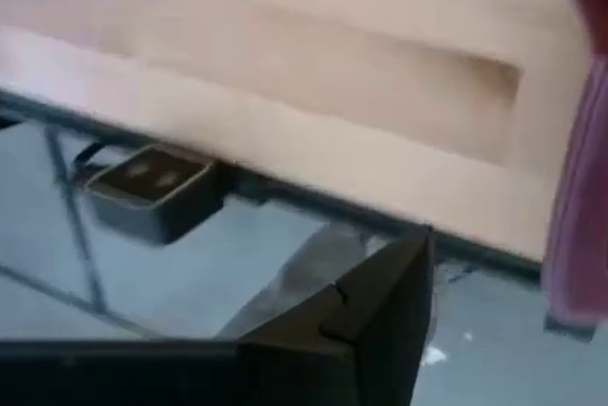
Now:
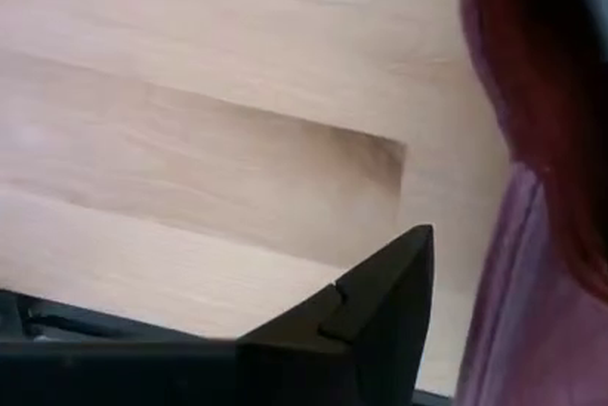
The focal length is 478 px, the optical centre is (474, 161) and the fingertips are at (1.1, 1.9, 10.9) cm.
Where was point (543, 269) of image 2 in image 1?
[606, 141]
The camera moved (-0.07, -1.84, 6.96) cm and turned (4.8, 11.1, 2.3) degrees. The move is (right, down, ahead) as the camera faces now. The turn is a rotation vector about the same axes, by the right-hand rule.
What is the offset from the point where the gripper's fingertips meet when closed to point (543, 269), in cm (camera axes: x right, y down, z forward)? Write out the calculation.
Match in image 1: (606, 141)
Lens distortion: small
Without the rotation = (606, 141) rotated by (-4.8, -11.1, -2.3) degrees = (510, 178)
Parallax in y = 178 - 269 = -91 px
Pixels from centre = 178 - 161 = 17 px
Depth = (focal length * move down - pixels from centre * move ahead) / parallax = (478 * (-1.84) - 17 * 6.96) / (-91) = (-879.52 - 118.32) / (-91) = -997.84 / (-91) = 11.0 cm
Right of the camera = (x - centre x) * depth / focal length = (543 - 474) * 11.0 / 478 = 1.6 cm
Down from the camera = (y - centre y) * depth / focal length = (269 - 161) * 11.0 / 478 = 2.5 cm
From the fingertips = (right, down, depth) - fingertips = (1.6, 2.5, 11.0) - (1.1, 1.9, 10.9) = (0.5, 0.6, 0.1) cm
Between the fingers? yes
